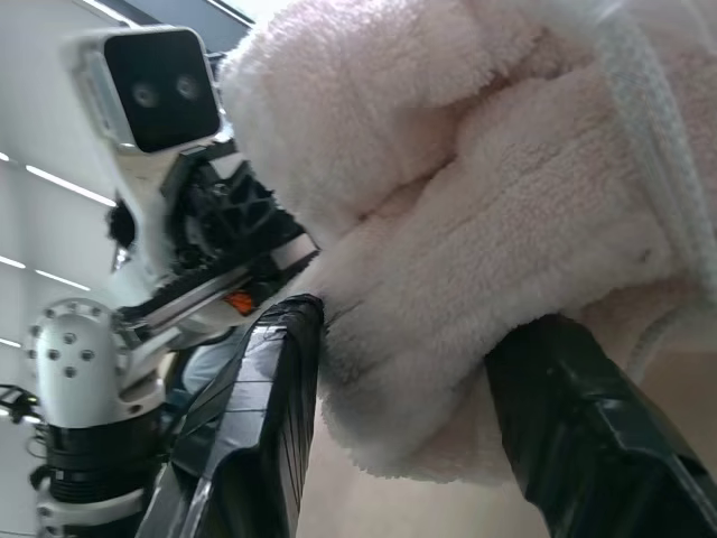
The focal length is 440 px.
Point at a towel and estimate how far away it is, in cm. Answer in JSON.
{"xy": [441, 140], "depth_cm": 7.7}
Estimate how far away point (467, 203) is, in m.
0.072
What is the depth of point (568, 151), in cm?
6.5
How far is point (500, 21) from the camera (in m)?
0.065
